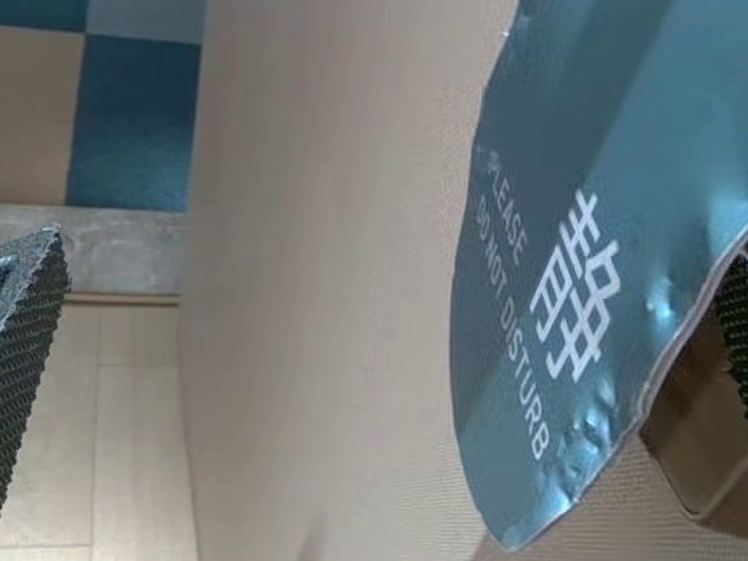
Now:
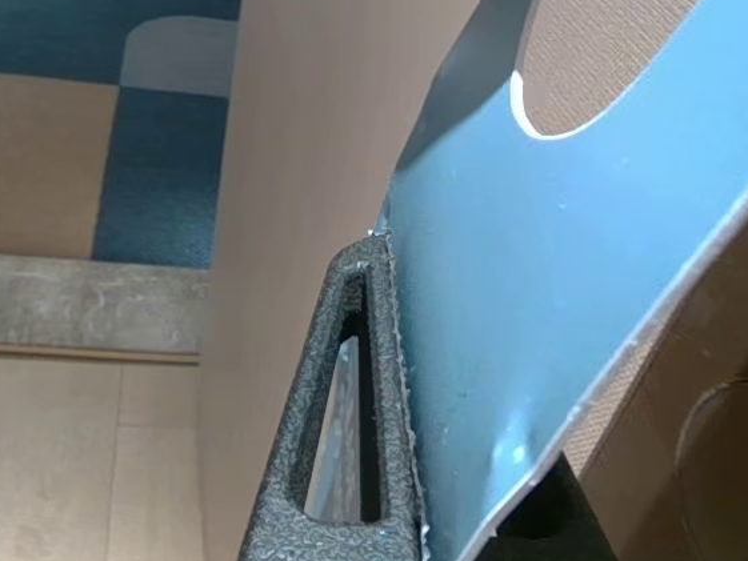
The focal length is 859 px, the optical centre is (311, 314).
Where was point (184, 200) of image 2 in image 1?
[157, 146]
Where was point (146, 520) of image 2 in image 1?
[132, 454]
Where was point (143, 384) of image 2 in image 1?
[123, 325]
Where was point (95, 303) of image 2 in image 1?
[71, 247]
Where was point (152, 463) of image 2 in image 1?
[136, 399]
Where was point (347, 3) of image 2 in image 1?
out of view
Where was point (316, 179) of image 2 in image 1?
[301, 82]
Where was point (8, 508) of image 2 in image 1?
out of view
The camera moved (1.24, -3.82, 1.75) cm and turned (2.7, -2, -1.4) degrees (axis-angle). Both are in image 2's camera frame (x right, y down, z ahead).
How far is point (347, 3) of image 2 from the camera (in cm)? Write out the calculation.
Match in image 1: out of view, so can't triangulate
Depth ≈ 47.7 cm
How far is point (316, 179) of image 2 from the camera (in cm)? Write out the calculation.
Match in image 1: (301, 82)
Lens distortion: small
With the camera's turn undone = (301, 82) rotated by (-2.7, 2, 1.4) degrees = (336, 125)
Disparity in y = 125 - 179 = -54 px
Pixels from centre = 125 - 314 = -189 px
Depth = (focal length × move down - pixels from centre × move ahead) / disparity = (859 × (-3.82) - (-189) × 1.75) / (-54) = (-3281.38 - (-330.75)) / (-54) = -2950.63 / (-54) = 54.6 cm
